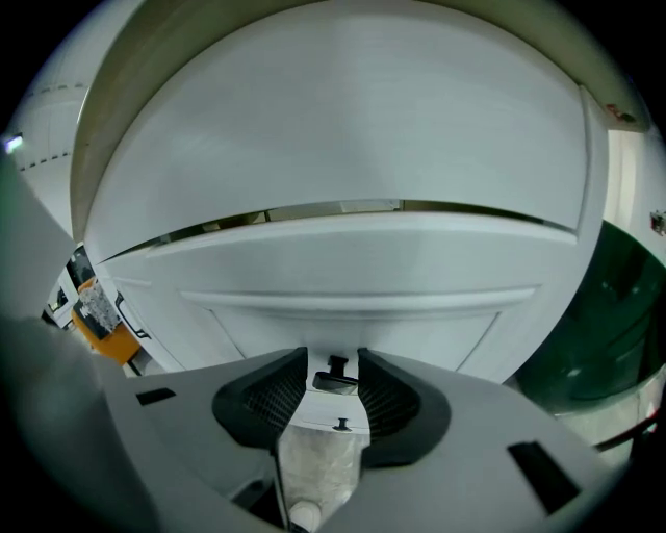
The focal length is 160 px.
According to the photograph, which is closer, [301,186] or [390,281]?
[301,186]

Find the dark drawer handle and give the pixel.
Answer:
(335, 377)

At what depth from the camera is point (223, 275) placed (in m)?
0.096

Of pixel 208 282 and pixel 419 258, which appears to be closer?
pixel 419 258

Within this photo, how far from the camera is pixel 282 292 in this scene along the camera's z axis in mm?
94

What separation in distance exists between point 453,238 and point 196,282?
0.575ft

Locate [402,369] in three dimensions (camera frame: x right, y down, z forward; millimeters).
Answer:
(36, 50, 69)

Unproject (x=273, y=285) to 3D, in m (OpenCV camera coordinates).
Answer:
(-0.038, 0.009, 0.094)

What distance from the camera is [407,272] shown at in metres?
0.062

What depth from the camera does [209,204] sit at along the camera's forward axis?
60 millimetres

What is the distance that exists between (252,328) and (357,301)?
9.0 centimetres

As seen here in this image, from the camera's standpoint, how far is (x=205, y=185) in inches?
2.17

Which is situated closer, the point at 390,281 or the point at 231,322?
the point at 390,281

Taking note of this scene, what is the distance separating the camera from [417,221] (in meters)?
0.064

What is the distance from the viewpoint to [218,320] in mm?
112

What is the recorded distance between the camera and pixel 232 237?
0.272ft

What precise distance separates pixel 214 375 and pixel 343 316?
77 mm

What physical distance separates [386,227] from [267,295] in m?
0.081
